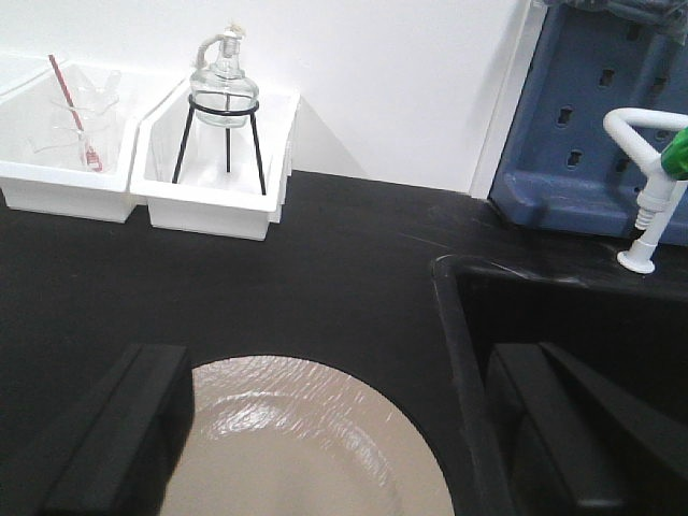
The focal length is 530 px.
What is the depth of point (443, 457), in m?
0.398
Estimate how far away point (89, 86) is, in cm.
70.6
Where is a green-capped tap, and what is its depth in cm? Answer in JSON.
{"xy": [674, 156], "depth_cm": 42.1}
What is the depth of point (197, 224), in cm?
60.2
